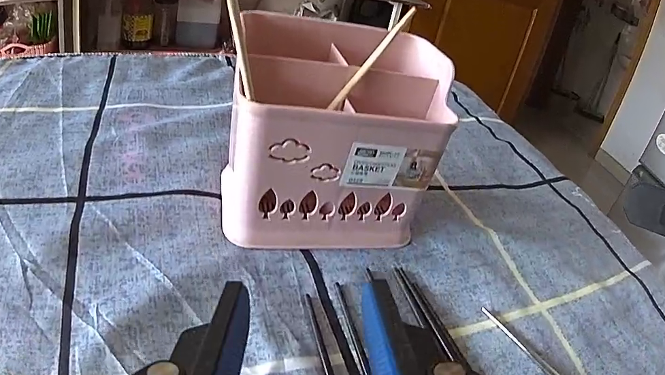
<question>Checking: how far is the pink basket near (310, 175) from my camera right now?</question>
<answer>26.6 cm</answer>
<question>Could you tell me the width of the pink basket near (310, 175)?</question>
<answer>13.9 cm</answer>
